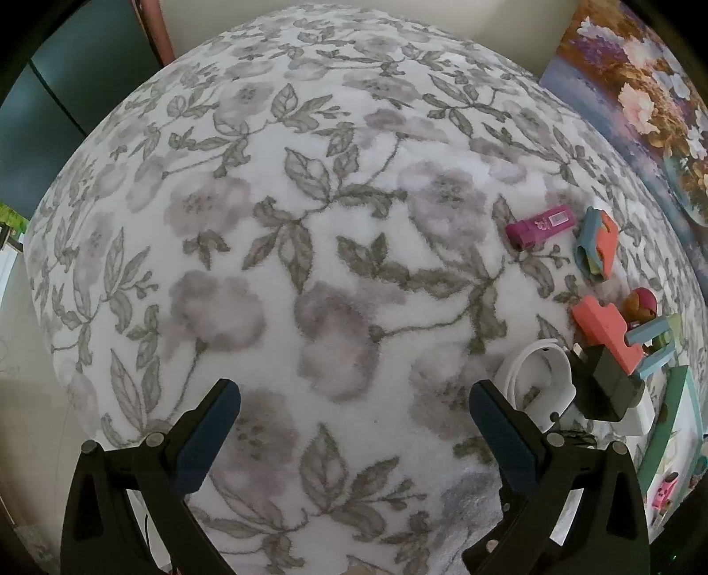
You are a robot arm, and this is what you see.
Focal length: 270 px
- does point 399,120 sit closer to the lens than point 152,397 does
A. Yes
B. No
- B
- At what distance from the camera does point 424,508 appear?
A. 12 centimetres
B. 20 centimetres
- A
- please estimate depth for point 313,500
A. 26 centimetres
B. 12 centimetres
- B
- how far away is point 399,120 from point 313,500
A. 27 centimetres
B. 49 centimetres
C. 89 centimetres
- A
